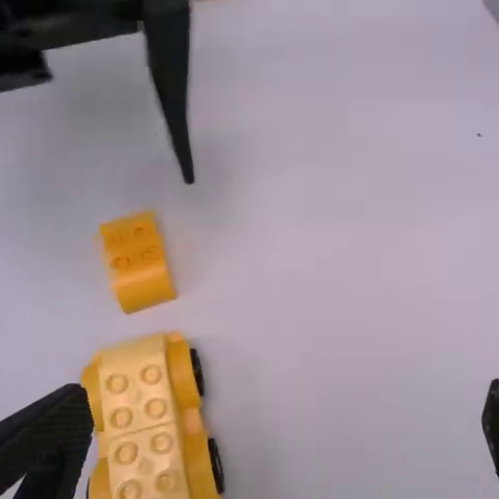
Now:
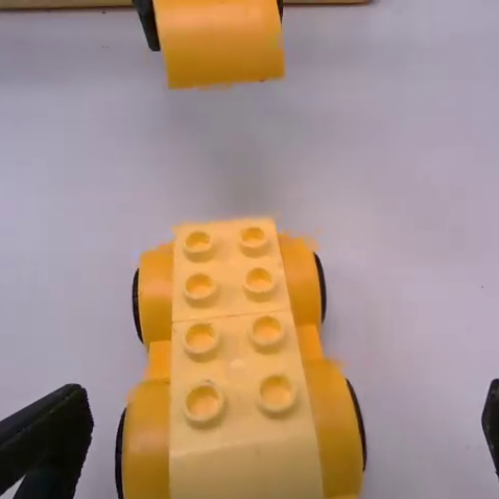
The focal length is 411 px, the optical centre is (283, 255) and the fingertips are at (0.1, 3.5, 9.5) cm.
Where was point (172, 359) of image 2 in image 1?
[109, 464]
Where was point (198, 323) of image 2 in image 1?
[121, 442]
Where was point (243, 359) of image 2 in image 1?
[148, 460]
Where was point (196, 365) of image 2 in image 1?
[122, 467]
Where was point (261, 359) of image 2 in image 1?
[159, 459]
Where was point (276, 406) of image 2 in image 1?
[166, 488]
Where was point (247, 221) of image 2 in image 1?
[144, 358]
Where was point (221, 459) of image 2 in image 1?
out of view
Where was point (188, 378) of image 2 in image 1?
[118, 477]
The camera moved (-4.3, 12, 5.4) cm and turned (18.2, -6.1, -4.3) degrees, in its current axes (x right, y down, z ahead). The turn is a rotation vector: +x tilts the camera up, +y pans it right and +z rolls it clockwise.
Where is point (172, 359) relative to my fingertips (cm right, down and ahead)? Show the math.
In image 1: (109, 464)
Lens distortion: small
Corrected for the turn = (109, 464) rotated by (-18.2, 6.1, 4.3) degrees = (100, 634)
Parallax in y = 634 - 359 = 275 px
Pixels from centre = 634 - 255 = 379 px
Depth = (focal length × move down - pixels from centre × move ahead) / parallax = (411 × 12 - 379 × 5.4) / 275 = (4932 - 2046.6) / 275 = 2885.4 / 275 = 10.5 cm
Right of the camera = (x - centre x) × depth / focal length = (172 - 283) × 10.5 / 411 = -2.8 cm
Down from the camera = (y - centre y) × depth / focal length = (359 - 255) × 10.5 / 411 = 2.7 cm
Offset = (right, down, depth) - fingertips = (-2.8, 2.7, 10.5) - (0.1, 3.5, 9.5) = (-2.9, -0.8, 1.0) cm
Between the fingers? maybe
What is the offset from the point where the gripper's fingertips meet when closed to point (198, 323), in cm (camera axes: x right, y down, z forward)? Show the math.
In image 1: (121, 442)
Lens distortion: small
Corrected for the turn = (121, 442) rotated by (-18.2, 6.1, 4.3) degrees = (119, 605)
Parallax in y = 605 - 323 = 282 px
Pixels from centre = 605 - 255 = 350 px
Depth = (focal length × move down - pixels from centre × move ahead) / parallax = (411 × 12 - 350 × 5.4) / 282 = (4932 - 1890) / 282 = 3042 / 282 = 10.8 cm
Right of the camera = (x - centre x) × depth / focal length = (198 - 283) × 10.8 / 411 = -2.2 cm
Down from the camera = (y - centre y) × depth / focal length = (323 - 255) × 10.8 / 411 = 1.8 cm
Offset = (right, down, depth) - fingertips = (-2.2, 1.8, 10.8) - (0.1, 3.5, 9.5) = (-2.3, -1.7, 1.3) cm
Between the fingers? no
